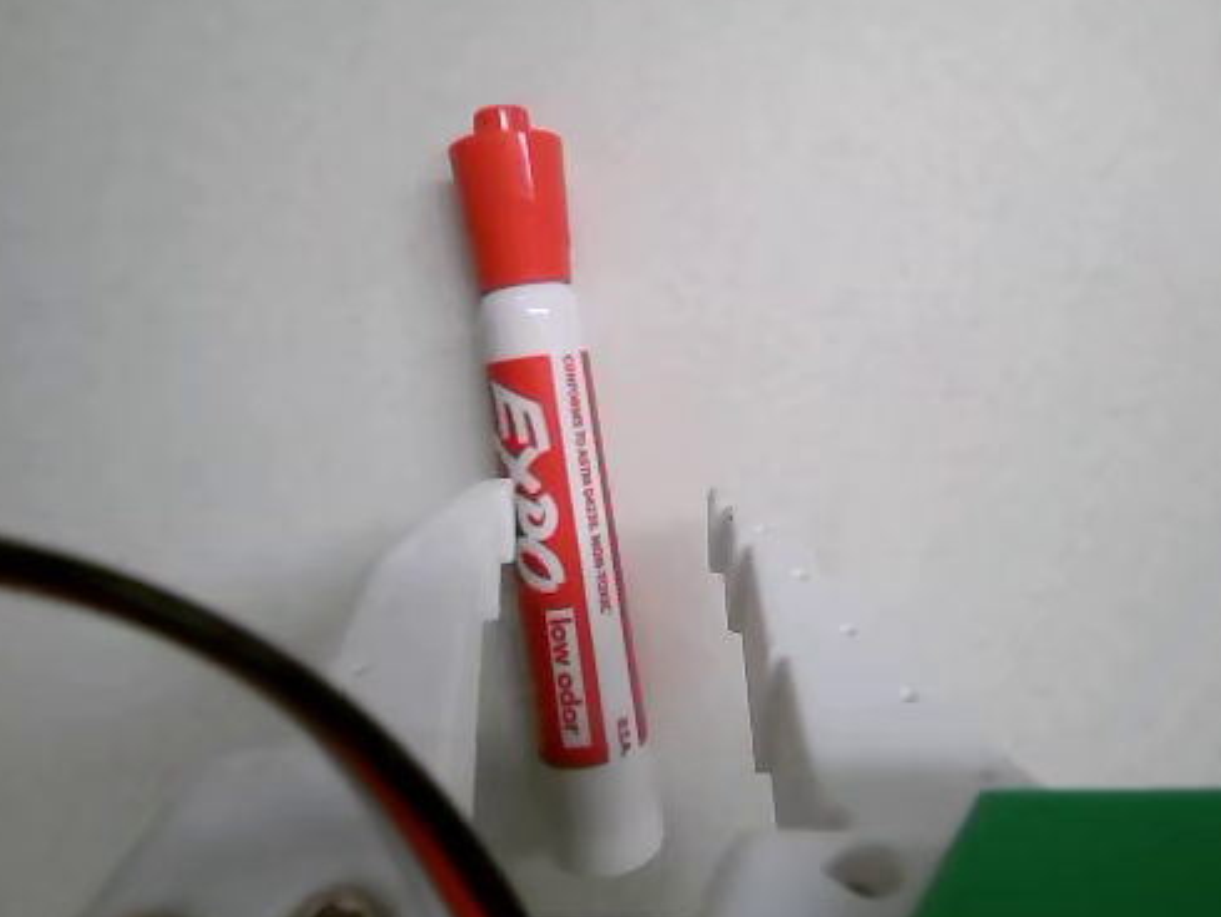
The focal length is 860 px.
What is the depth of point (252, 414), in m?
0.156
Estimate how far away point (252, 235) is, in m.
0.156
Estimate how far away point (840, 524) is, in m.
0.156
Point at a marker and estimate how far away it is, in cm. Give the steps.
Location: (507, 160)
Edges: (499, 109), (613, 873)
Span in pixels = sqrt((613 - 499)^2 + (873 - 109)^2) = 772 px
Physical span: about 12.7 cm
Distance from the camera = focal length * physical span / span in pixels = 860 * 12.7 / 772 = 14.1 cm
